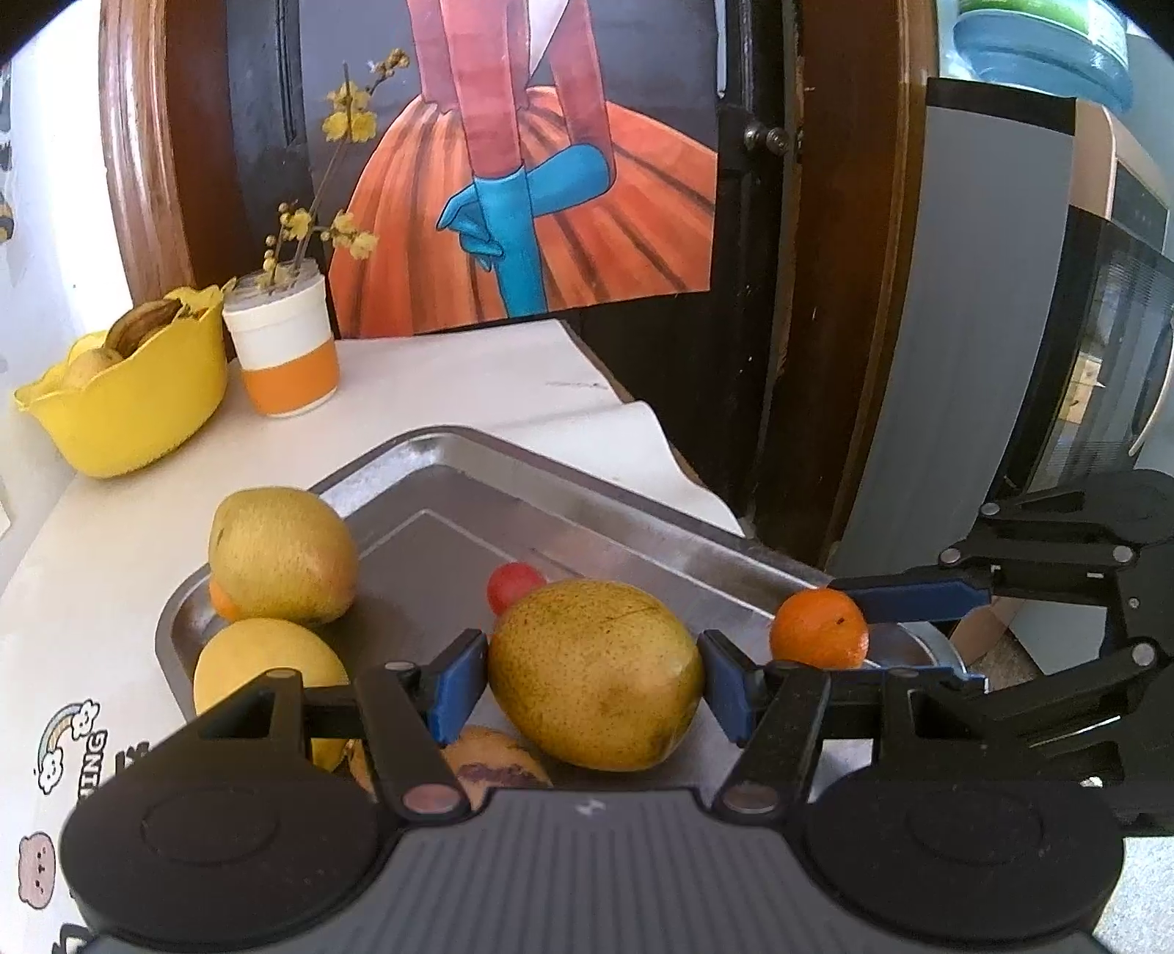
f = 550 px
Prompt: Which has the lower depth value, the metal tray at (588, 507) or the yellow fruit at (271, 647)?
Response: yellow fruit

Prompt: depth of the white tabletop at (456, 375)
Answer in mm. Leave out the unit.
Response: 402

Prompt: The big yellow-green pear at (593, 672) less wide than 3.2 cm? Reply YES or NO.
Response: NO

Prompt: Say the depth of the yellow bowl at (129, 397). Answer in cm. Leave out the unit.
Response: 26.5

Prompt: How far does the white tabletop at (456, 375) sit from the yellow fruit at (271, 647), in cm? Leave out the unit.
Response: 29.9

